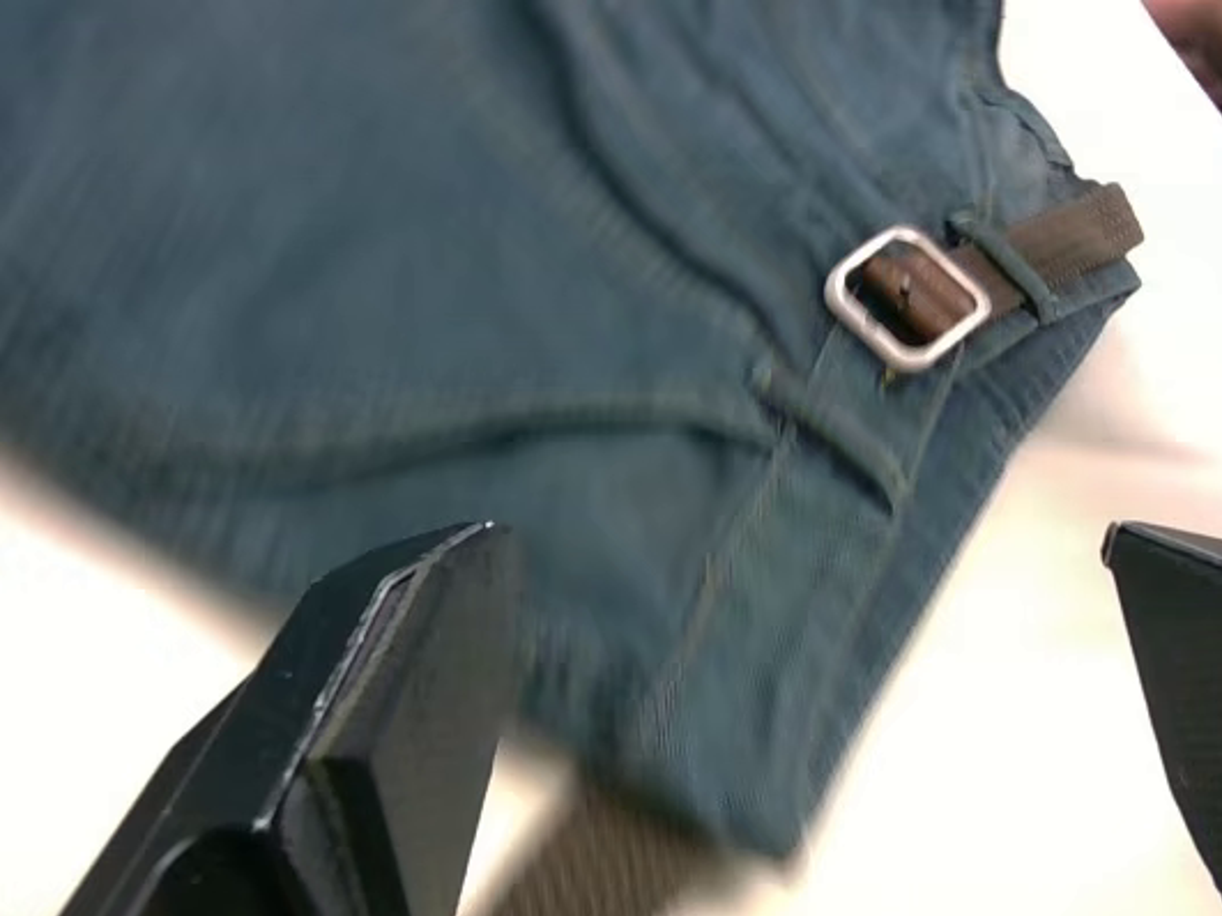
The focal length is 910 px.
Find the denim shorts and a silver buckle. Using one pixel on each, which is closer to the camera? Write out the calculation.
Denim shorts: at (362, 275), depth ≈ 19.2 cm
Silver buckle: at (905, 357), depth ≈ 26.5 cm
Comparison: 19.2 < 26.5
Closer to the camera: denim shorts
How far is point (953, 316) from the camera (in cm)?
28.3
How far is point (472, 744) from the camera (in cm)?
8.3
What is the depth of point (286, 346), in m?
0.175
